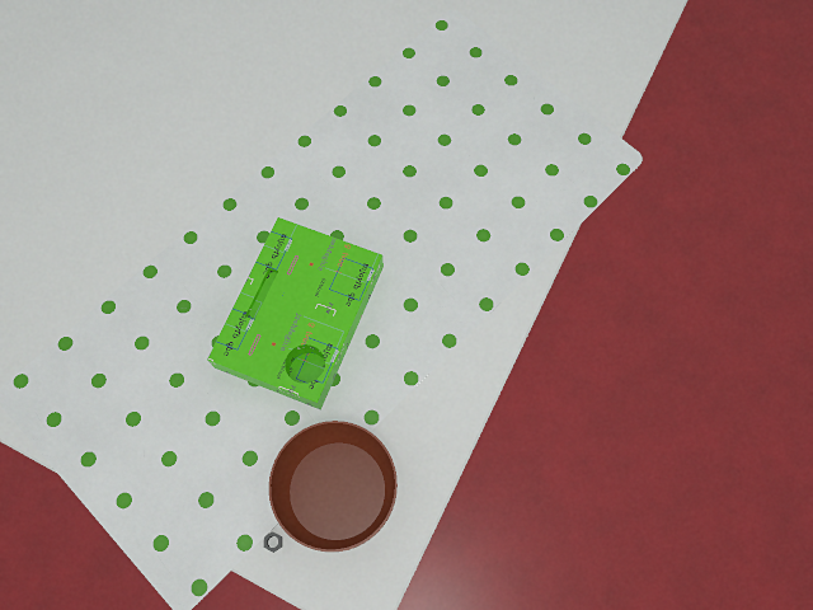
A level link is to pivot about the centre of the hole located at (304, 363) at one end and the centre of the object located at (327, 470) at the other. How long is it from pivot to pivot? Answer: About 9.7 cm.
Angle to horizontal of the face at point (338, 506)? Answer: About 0°.
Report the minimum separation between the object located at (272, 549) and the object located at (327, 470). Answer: About 1.2 cm.
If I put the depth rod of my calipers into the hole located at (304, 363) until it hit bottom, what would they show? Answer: About 2.4 cm.
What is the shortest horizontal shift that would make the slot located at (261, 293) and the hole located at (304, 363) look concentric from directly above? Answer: About 6.9 cm.
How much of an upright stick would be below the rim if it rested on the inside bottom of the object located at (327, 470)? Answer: About 3.6 cm.
